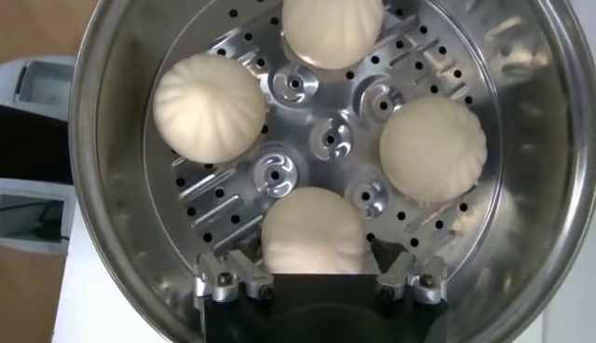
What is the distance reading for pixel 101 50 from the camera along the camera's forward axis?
0.171m

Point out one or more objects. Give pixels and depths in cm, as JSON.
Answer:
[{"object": "bun", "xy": [313, 228], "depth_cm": 22.8}]

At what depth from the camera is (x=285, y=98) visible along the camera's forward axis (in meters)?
0.238

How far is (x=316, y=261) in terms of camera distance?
0.724ft

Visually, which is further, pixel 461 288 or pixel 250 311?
pixel 461 288

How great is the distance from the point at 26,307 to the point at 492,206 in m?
1.443

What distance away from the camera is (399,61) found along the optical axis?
0.243 metres

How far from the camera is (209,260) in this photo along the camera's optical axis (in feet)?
0.536

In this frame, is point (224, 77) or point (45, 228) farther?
point (45, 228)

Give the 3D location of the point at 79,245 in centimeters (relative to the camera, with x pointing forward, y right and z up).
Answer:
(37.0, -27.2, -8.9)

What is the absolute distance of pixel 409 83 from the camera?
24.3 centimetres

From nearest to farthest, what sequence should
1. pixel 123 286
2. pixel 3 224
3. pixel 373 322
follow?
pixel 373 322
pixel 123 286
pixel 3 224

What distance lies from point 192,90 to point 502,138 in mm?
230

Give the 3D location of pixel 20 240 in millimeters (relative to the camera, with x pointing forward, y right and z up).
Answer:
(839, -778, -188)

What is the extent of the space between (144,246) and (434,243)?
209 mm

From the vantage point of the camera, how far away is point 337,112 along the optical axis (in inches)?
9.38

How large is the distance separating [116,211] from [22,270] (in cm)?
127.9

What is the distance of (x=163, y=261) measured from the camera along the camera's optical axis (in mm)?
207
